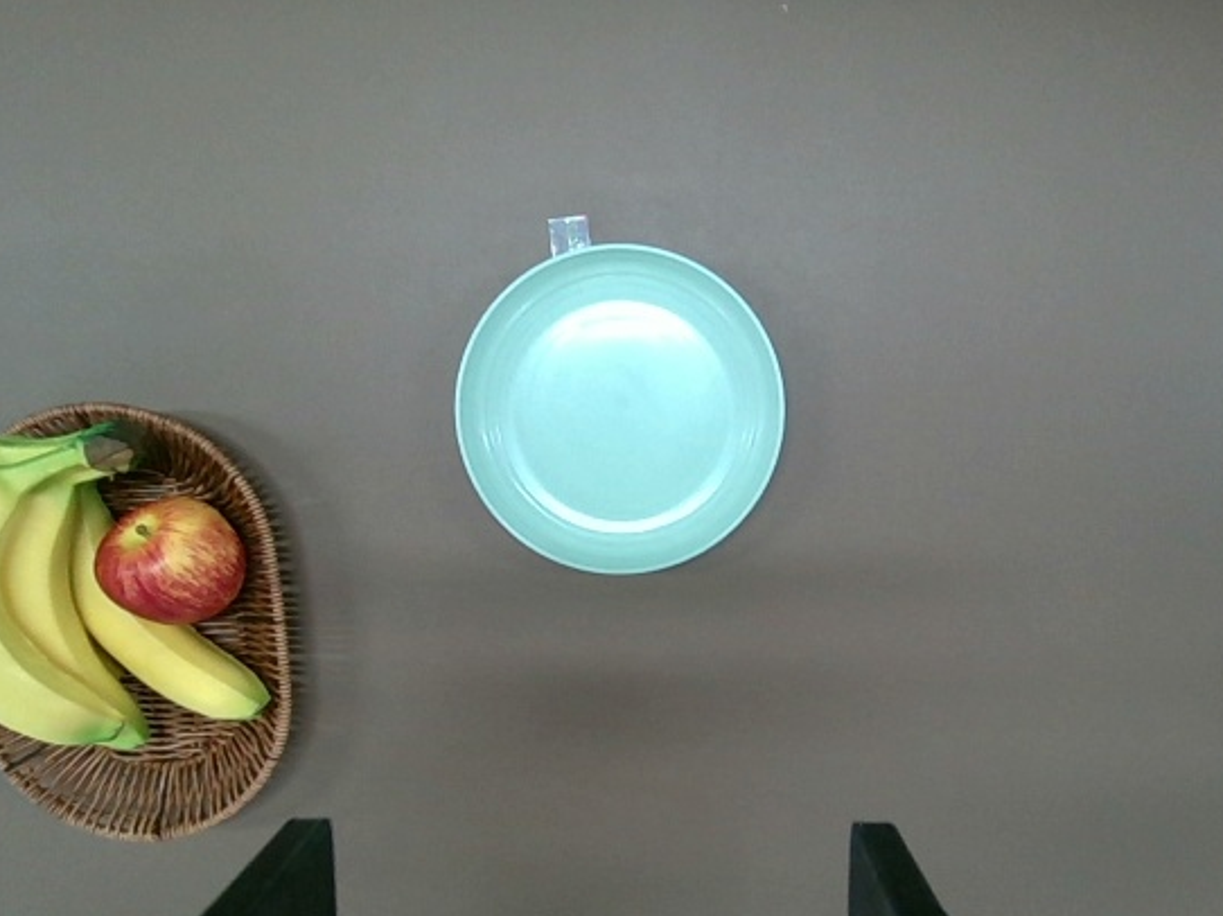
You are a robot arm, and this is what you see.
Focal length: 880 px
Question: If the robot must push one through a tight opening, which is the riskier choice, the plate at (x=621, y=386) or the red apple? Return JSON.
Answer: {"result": "the plate"}

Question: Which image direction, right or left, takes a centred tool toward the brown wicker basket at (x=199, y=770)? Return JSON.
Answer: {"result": "left"}

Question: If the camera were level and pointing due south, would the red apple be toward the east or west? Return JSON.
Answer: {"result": "east"}

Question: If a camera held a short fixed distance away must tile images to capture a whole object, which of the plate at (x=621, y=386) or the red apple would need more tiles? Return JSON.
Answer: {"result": "the plate"}

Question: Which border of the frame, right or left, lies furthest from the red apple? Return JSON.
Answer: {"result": "right"}

